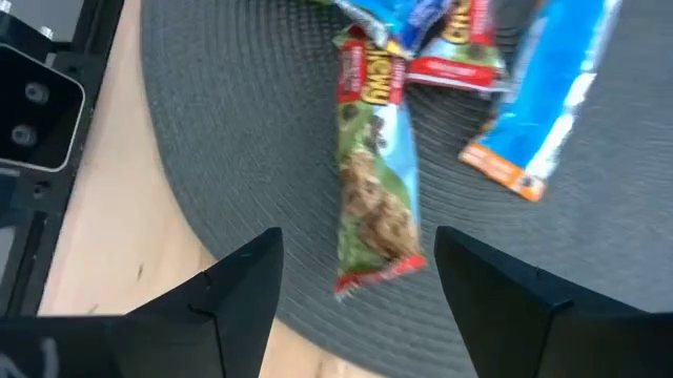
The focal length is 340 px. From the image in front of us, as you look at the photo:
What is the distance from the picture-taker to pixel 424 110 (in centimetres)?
16.8

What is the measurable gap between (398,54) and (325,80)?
3.9cm

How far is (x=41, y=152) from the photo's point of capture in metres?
0.14

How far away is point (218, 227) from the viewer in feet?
0.53

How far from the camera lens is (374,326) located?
15.6 cm

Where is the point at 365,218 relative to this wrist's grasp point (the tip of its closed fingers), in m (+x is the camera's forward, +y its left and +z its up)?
(0.033, -0.002, 0.006)

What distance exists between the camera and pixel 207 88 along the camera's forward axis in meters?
0.17

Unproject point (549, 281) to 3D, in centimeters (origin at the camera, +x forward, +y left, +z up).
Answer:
(6.9, -4.4, -1.9)

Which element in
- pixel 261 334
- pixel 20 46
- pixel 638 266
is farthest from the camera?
pixel 638 266

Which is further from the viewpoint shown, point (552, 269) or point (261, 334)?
point (552, 269)

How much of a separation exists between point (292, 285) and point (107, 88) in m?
0.14

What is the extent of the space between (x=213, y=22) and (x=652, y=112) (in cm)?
22.7

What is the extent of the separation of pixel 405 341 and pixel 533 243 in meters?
0.08

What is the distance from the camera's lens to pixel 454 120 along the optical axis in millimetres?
168

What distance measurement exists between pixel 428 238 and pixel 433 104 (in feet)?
0.22

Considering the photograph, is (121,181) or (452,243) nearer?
(452,243)

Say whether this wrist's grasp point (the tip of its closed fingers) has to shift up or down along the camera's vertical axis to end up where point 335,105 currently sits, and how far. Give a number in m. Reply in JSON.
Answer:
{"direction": "up", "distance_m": 0.060}

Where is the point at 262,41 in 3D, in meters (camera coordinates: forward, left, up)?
(0.174, 0.038, 0.075)

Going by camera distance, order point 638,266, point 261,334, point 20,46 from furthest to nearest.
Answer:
point 638,266, point 20,46, point 261,334

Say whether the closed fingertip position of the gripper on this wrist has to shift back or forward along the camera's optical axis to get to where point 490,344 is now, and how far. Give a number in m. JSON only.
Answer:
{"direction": "back", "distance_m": 0.031}

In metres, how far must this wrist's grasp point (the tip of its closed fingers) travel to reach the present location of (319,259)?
0.06

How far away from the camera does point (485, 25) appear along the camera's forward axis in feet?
0.49

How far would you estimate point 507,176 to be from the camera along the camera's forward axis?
0.16 metres

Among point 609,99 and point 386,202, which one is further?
point 609,99

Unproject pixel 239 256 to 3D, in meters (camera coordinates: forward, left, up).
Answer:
(0.083, 0.023, -0.016)

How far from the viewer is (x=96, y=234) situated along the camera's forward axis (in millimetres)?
163
